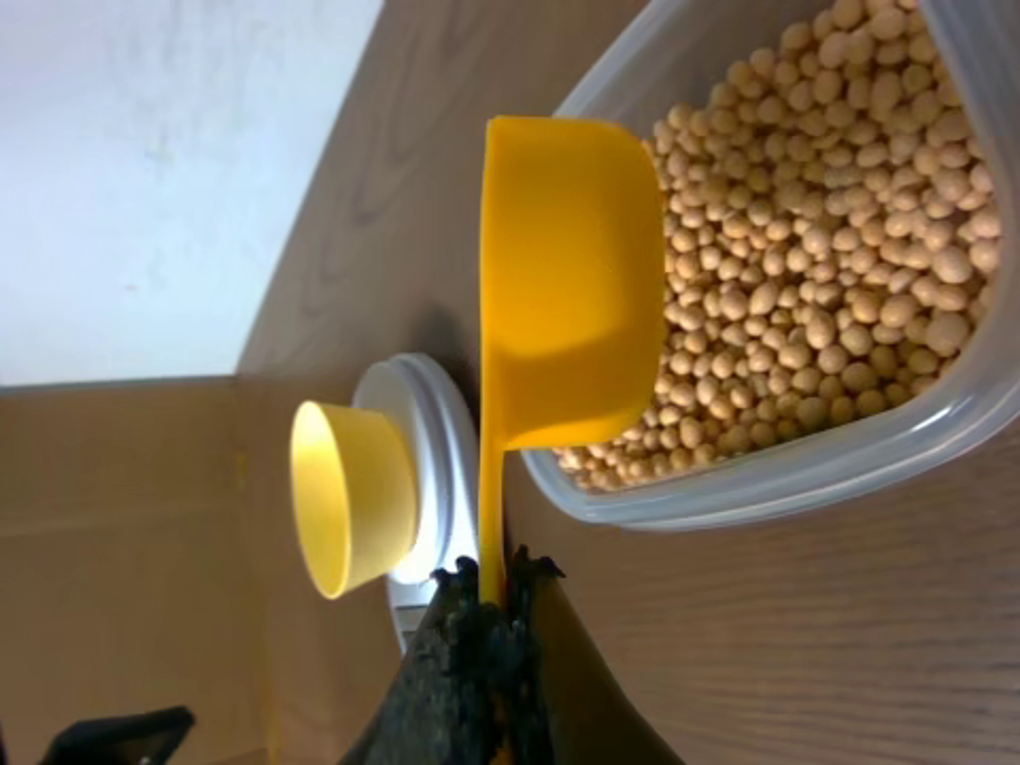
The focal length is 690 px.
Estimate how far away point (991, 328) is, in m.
0.11
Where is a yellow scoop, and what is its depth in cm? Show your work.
Position in the image: (572, 211)
Edges: (484, 359), (658, 361)
Size in pixels = sqrt((658 - 484)^2 + (361 - 359)^2) = 174 px
True size: about 2.8 cm
Distance from the camera = focal length * true size / size in pixels = 690 * 2.8 / 174 = 11.1 cm
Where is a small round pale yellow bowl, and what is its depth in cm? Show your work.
Position in the image: (353, 489)
Edges: (345, 409), (363, 582)
Size in pixels = sqrt((363 - 345)^2 + (582 - 409)^2) = 174 px
True size: about 9.9 cm
Distance from the camera = focal length * true size / size in pixels = 690 * 9.9 / 174 = 39.3 cm
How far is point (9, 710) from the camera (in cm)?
93.4
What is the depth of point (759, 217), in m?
0.18
